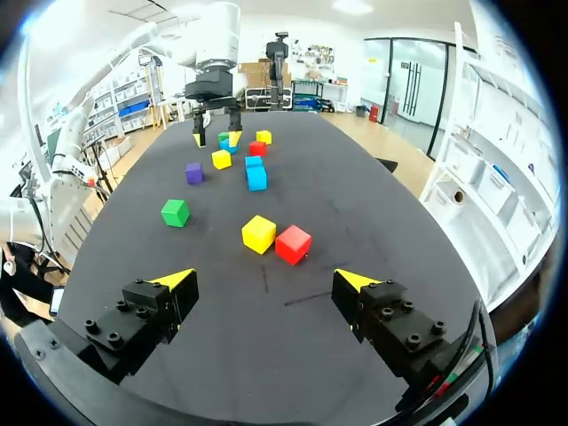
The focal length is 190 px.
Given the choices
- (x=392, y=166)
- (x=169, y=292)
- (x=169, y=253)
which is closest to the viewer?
(x=169, y=292)

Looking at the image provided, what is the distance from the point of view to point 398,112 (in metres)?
3.200

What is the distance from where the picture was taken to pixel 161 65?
2698mm

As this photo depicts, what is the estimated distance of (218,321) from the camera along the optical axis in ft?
0.527

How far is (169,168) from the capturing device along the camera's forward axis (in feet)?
1.306

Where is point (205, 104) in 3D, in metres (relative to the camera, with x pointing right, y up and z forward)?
(-0.151, 0.233, 0.362)

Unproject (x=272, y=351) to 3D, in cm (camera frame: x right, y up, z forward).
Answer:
(0.1, -13.7, 13.9)

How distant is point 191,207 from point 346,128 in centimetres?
366.4

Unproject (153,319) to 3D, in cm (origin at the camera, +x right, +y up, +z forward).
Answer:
(-4.5, -4.3, 5.1)

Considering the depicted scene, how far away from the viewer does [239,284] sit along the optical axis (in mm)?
196

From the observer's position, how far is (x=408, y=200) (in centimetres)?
31.5

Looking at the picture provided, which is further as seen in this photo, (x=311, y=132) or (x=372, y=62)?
(x=372, y=62)

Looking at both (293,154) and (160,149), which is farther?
(160,149)

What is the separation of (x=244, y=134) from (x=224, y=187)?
0.283 meters

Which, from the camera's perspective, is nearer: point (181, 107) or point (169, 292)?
point (169, 292)

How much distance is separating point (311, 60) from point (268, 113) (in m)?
4.550

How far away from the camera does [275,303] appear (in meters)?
0.179

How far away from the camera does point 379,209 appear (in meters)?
0.292

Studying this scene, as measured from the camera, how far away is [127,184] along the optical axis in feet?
1.161

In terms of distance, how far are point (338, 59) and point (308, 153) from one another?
526.3 centimetres

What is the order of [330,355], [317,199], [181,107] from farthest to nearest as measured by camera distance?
[181,107] → [317,199] → [330,355]

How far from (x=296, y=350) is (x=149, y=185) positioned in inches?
15.67

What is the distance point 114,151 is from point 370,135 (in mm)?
4508
